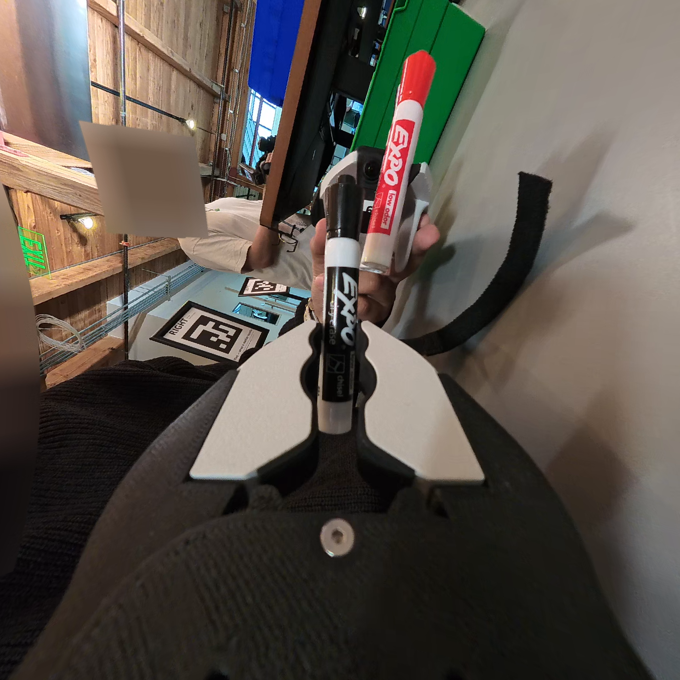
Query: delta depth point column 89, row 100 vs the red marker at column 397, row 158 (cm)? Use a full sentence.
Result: From the camera, point column 89, row 100 is more distant than the red marker at column 397, row 158 by 162.6 centimeters.
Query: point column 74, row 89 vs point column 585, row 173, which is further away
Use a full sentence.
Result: In terms of distance to the camera, between point column 74, row 89 and point column 585, row 173 the larger belongs to point column 74, row 89.
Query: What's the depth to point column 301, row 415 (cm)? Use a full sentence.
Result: The camera's distance to point column 301, row 415 comes out to 8.0 centimeters.
